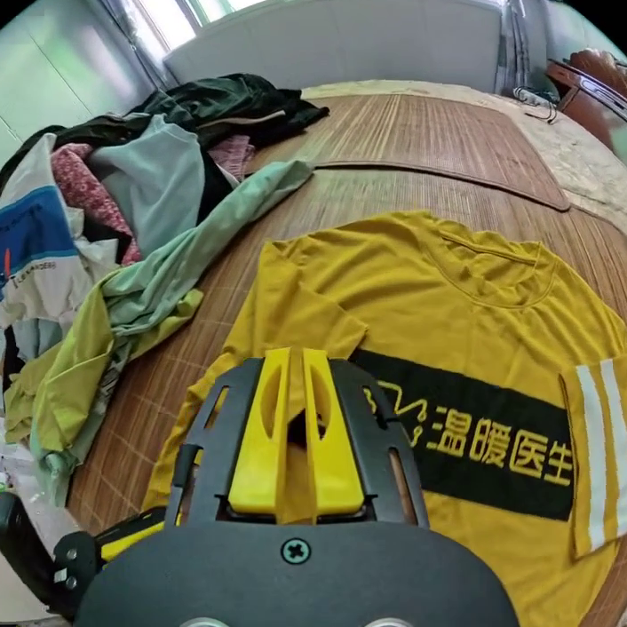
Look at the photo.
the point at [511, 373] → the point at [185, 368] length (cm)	39.4
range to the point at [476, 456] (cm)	17.2
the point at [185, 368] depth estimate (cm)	29.8
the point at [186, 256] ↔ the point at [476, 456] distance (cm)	44.3
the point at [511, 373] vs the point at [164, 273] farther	point at [164, 273]
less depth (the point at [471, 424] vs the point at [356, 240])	point at [471, 424]
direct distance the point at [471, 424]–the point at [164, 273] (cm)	42.8
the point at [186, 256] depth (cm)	34.7
